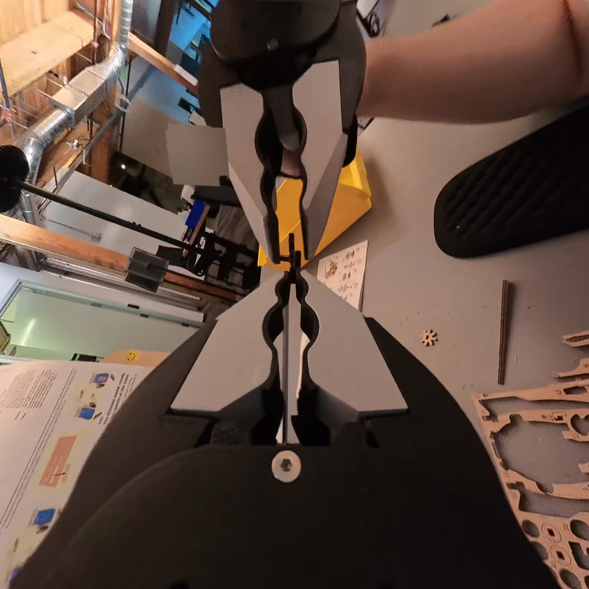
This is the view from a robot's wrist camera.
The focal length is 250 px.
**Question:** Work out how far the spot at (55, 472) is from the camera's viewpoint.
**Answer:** ~34.7 centimeters

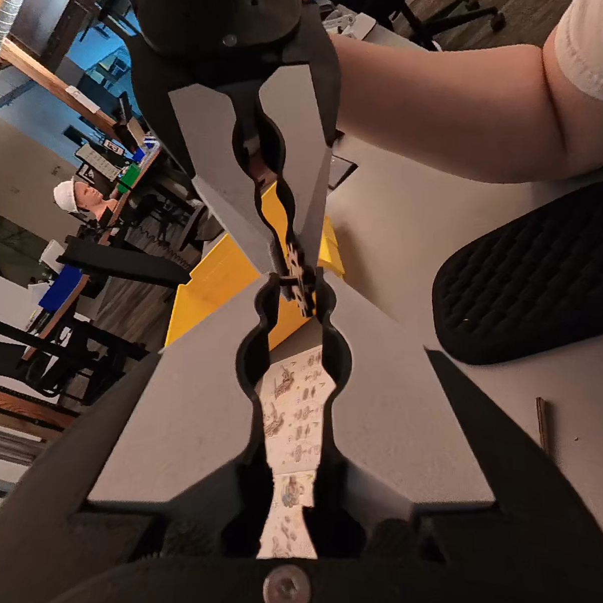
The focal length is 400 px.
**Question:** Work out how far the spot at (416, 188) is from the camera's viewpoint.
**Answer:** ~53.3 centimeters

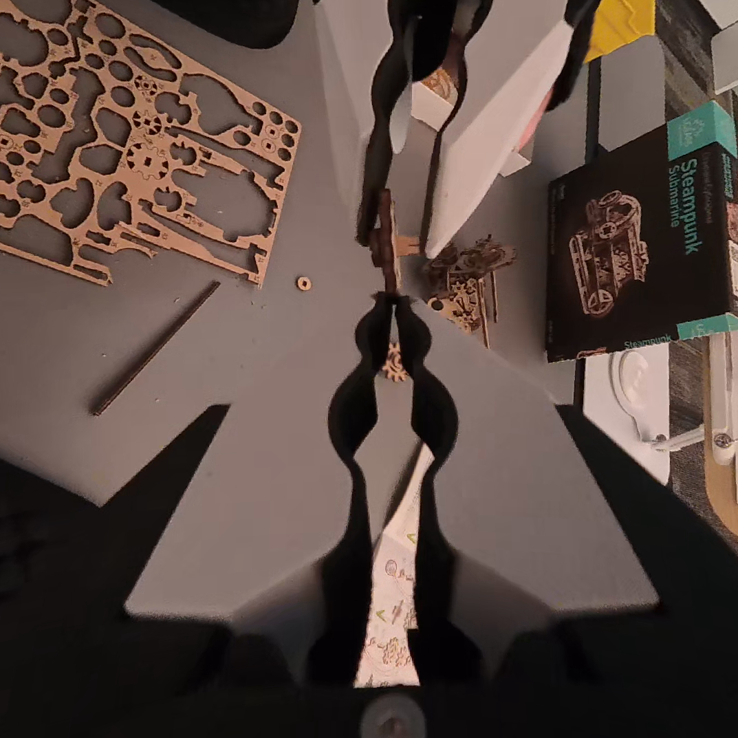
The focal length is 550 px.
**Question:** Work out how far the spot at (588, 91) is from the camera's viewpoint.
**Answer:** ~64.6 centimeters

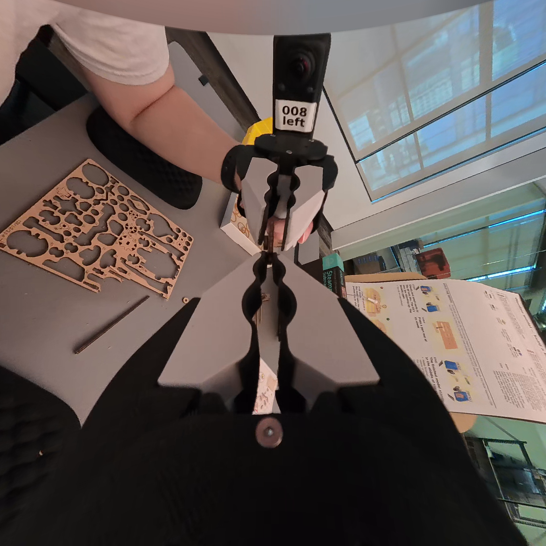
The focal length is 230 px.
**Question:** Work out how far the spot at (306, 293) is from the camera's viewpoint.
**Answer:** ~9.8 centimeters

